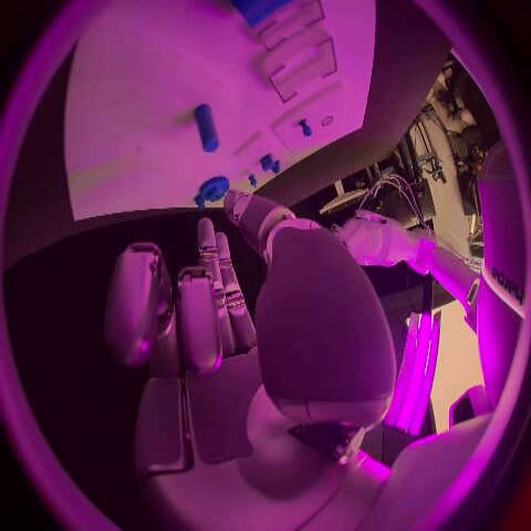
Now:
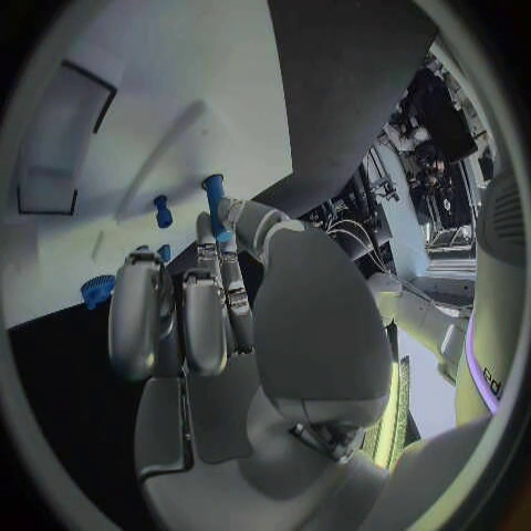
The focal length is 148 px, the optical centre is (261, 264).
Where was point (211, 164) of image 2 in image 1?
[331, 111]
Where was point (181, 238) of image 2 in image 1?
[287, 160]
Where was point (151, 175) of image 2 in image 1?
[309, 105]
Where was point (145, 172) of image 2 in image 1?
[309, 103]
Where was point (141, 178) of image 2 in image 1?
[305, 105]
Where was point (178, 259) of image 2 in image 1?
[267, 185]
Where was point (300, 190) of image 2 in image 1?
[361, 145]
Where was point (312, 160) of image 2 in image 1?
[374, 122]
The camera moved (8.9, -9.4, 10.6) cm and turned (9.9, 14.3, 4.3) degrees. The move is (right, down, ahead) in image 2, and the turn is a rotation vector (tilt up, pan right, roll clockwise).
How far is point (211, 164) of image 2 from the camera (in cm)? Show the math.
In image 1: (331, 111)
Lens distortion: too large to triangulate
Estimated depth ≈ 11.0 cm
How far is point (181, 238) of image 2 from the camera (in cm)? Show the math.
In image 1: (287, 160)
Lens distortion: too large to triangulate
Estimated depth ≈ 20.3 cm
